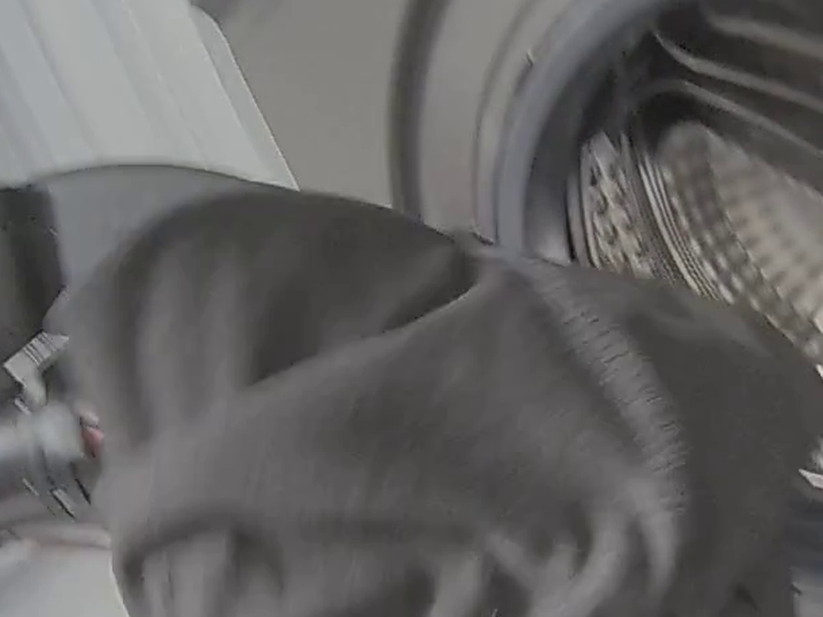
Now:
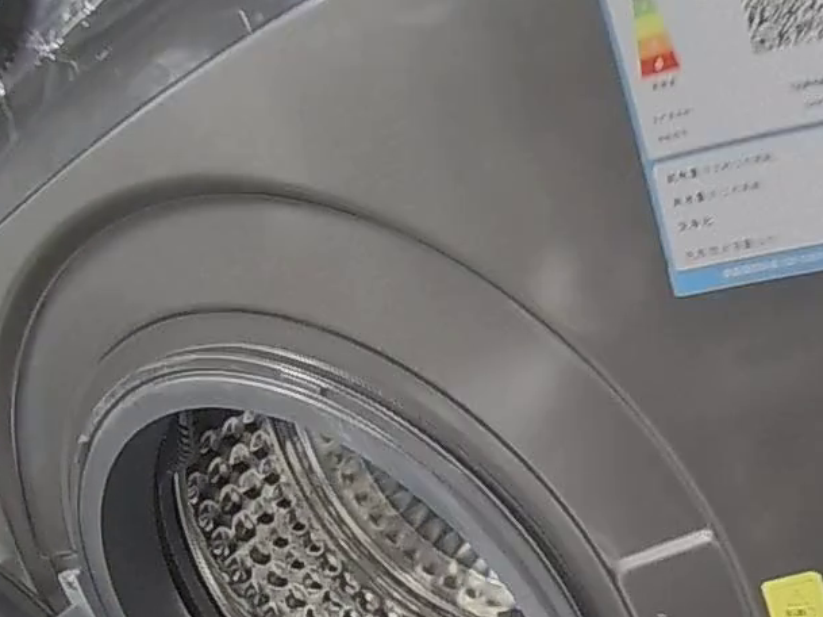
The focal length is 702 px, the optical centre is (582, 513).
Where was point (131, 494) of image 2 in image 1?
[557, 145]
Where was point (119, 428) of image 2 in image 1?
[586, 30]
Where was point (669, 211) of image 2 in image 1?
out of view
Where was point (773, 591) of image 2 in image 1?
out of view
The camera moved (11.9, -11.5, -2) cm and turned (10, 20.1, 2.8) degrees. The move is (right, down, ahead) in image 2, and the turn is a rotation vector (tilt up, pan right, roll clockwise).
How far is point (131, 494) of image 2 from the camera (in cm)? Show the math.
In image 1: (557, 145)
Lens distortion: too large to triangulate
Depth by eye ≈ 35.9 cm
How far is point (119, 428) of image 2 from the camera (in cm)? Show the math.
In image 1: (586, 30)
Lens distortion: too large to triangulate
Depth by eye ≈ 29.5 cm
